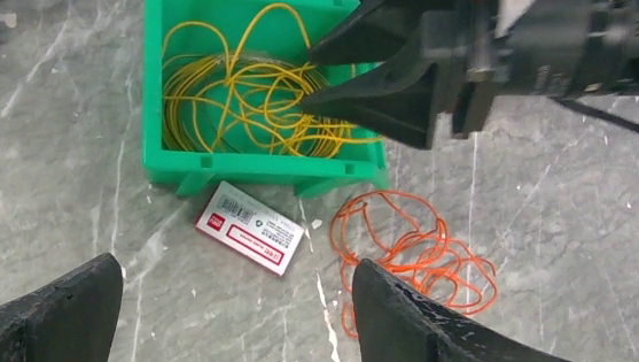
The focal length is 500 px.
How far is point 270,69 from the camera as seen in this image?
1.227 feet

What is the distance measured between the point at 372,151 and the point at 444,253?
0.12 m

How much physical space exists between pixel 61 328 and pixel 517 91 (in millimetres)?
217

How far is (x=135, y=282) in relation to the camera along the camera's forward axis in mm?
313

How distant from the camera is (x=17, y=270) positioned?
0.28 metres

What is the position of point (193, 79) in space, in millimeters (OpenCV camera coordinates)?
(-89, -71, 344)

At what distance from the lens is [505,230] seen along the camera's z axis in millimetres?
451

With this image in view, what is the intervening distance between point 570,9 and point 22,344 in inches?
9.12

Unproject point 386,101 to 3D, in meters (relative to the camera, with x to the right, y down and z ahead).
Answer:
(0.034, -0.042, 0.271)

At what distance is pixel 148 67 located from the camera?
27.0cm

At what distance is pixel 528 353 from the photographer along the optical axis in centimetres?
8.4

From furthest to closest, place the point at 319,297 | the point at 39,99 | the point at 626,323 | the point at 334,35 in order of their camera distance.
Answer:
the point at 626,323 > the point at 319,297 > the point at 39,99 > the point at 334,35

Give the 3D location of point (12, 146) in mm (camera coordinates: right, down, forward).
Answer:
(-200, -23, 300)

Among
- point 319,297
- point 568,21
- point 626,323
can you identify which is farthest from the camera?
point 626,323

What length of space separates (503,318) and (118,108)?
13.73 inches

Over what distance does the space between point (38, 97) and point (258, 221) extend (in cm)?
17.1

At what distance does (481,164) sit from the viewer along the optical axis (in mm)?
457

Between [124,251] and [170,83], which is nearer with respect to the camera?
[124,251]

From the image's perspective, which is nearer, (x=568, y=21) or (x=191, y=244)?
(x=568, y=21)

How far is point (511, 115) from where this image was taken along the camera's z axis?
1.590 feet

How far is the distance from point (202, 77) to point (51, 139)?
11.2 cm

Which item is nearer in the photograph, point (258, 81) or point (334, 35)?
point (334, 35)

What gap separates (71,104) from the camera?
0.32 m
